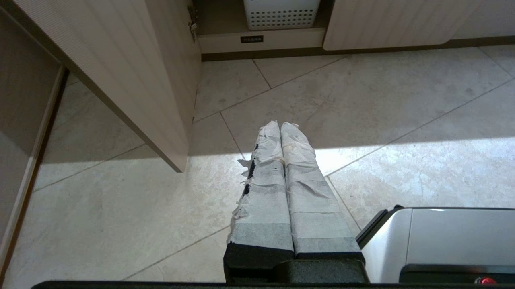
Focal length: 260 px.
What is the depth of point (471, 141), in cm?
74.9
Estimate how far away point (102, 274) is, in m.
0.64
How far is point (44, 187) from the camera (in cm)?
73.1
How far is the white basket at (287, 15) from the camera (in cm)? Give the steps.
True size ≈ 21.6 cm
Edge pixels: (246, 15), (316, 15)
Size in pixels = 316 − 246 = 70 px
Distance from the camera = focal length × true size / size in pixels = 260 × 21.6 / 70 = 80.2 cm
